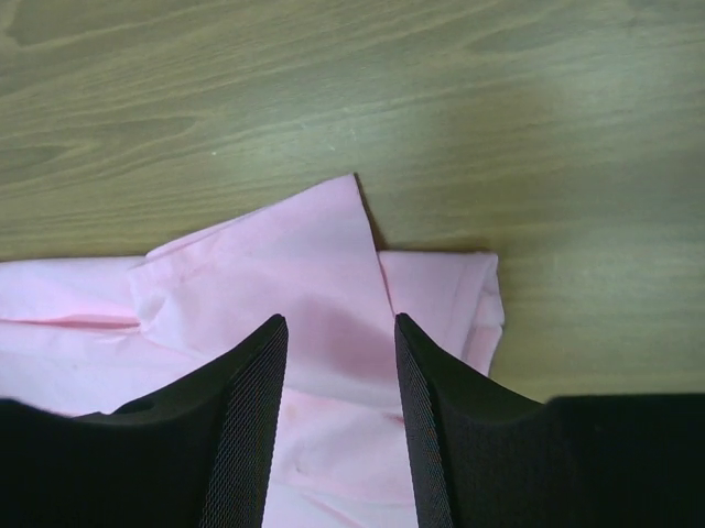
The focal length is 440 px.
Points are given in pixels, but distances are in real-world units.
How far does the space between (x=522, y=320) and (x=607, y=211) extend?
6.2 cm

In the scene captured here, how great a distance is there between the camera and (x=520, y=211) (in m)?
0.20

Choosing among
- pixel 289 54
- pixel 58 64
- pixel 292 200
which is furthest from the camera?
pixel 58 64

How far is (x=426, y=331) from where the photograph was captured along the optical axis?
0.23 meters

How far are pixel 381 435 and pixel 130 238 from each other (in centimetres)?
20.0

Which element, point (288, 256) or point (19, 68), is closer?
point (288, 256)

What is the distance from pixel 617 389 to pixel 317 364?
0.15m

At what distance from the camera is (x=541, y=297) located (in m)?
0.20

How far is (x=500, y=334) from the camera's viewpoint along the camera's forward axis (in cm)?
21.6

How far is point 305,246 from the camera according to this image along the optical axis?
23.7 centimetres

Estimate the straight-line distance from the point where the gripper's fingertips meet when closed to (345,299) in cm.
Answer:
8.9

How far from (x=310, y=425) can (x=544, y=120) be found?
215 mm

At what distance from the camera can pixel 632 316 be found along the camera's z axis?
0.632 feet

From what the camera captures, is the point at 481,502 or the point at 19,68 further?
the point at 19,68

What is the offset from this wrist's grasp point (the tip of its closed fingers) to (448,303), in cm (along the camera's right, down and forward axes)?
(5.2, -0.1, 6.9)

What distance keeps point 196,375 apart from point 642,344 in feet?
0.63

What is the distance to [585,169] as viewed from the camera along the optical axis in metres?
0.18

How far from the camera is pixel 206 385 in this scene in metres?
0.09

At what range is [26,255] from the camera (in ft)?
1.05

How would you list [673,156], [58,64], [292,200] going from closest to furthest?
1. [673,156]
2. [292,200]
3. [58,64]

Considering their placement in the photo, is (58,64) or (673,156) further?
(58,64)

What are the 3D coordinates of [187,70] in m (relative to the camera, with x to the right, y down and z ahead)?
(-0.088, -0.104, 0.228)

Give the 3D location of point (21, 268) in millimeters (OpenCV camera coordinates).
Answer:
(-250, 1, 323)

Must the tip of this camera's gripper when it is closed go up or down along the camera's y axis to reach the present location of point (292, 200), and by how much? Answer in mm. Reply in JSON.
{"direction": "up", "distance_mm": 54}

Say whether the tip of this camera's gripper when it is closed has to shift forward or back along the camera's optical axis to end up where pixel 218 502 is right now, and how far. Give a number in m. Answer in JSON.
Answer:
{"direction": "back", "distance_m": 0.076}

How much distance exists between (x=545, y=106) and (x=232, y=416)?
0.17 meters

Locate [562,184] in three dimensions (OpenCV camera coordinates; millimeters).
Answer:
(89, -36, 186)
